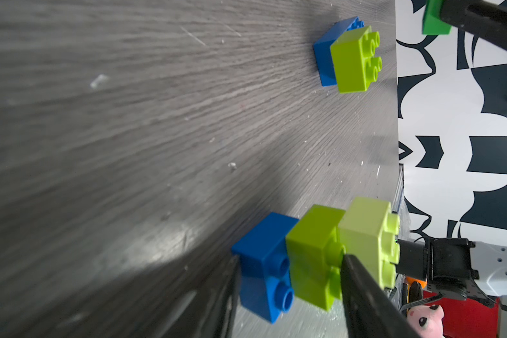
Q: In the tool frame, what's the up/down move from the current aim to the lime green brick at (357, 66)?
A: To bring the jaws onto the lime green brick at (357, 66) vertically in the wrist view, the gripper should travel 7.0 cm up.
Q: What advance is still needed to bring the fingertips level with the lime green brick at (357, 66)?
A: Counting only the direction the gripper points, the lime green brick at (357, 66) is ahead of the jaw tips by 7.3 cm.
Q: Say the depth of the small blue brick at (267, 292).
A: Along the camera's viewing axis, the small blue brick at (267, 292) is 8.2 cm out.
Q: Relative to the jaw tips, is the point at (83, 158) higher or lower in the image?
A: In the image, the point at (83, 158) appears higher than the jaw tips.
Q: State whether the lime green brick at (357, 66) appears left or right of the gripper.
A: Relative to my fingers, the lime green brick at (357, 66) is on my right.
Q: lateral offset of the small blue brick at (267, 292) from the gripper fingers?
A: Measured sideways from the fingers, the position of the small blue brick at (267, 292) is 0.6 cm to the left.
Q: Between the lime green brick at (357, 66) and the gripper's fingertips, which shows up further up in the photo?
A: In the photo, the lime green brick at (357, 66) appears further up.
